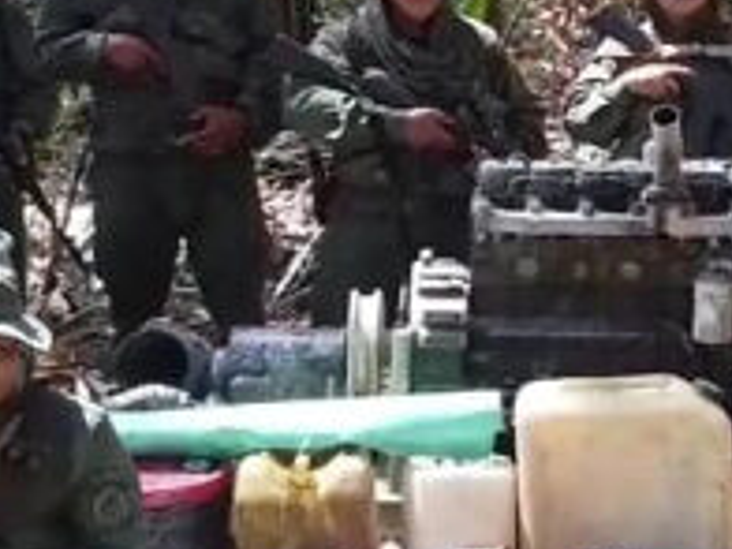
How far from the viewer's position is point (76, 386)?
625 cm

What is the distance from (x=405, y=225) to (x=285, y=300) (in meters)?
1.17

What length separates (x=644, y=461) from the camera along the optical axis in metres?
5.33

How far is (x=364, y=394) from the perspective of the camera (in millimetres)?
5884

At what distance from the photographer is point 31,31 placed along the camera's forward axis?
6.98m

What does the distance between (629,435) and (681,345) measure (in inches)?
20.9

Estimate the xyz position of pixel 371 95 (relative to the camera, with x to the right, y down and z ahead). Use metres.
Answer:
(0.02, -0.53, 6.57)

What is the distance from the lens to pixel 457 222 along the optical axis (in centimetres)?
670

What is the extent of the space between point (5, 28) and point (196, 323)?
1497 millimetres

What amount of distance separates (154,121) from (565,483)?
2.16 metres

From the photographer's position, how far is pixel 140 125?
6.94m

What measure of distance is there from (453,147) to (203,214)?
38.1 inches

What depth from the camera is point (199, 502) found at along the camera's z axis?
17.7 feet

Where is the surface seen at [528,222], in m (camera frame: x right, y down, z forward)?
(0.42, -0.13, 5.71)

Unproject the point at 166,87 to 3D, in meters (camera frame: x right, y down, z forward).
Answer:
(-0.60, -0.57, 6.91)

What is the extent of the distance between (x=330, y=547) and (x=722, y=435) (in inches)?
38.7

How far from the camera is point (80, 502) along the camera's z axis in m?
4.29

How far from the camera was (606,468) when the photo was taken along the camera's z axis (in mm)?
5336
